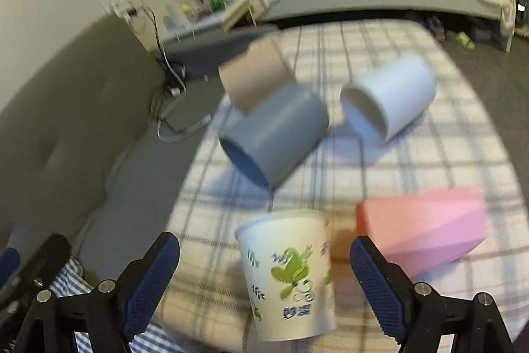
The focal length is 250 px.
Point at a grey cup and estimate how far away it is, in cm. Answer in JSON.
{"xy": [278, 136], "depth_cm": 22.1}
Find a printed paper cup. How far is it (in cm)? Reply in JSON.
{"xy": [288, 275], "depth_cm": 13.7}
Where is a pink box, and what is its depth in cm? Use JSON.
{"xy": [426, 229], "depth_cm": 12.7}
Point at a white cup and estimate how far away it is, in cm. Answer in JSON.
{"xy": [390, 98], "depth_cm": 20.3}
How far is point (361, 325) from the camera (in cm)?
14.9
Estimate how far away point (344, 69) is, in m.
0.353
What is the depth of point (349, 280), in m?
0.175
